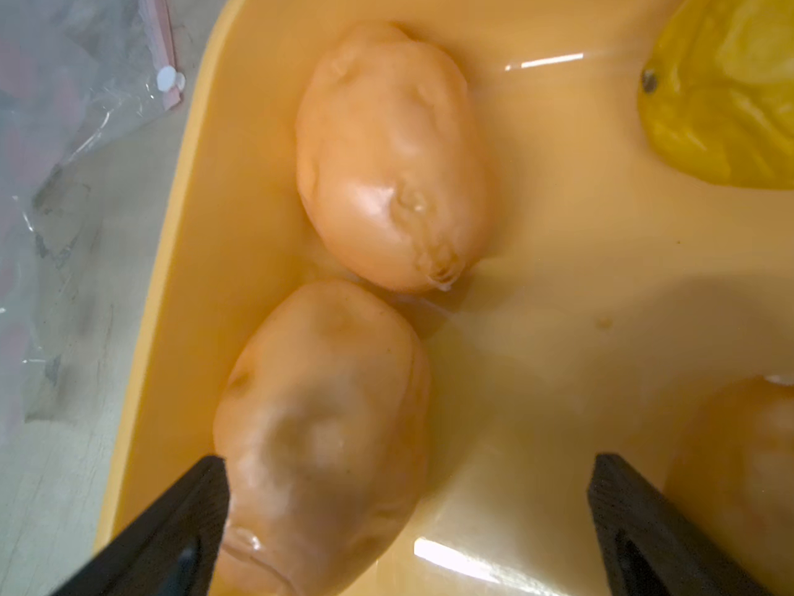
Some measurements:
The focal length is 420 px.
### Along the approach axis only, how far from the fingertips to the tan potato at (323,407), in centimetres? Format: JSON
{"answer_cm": 2.3}

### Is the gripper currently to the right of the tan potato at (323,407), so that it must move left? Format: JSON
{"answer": true}

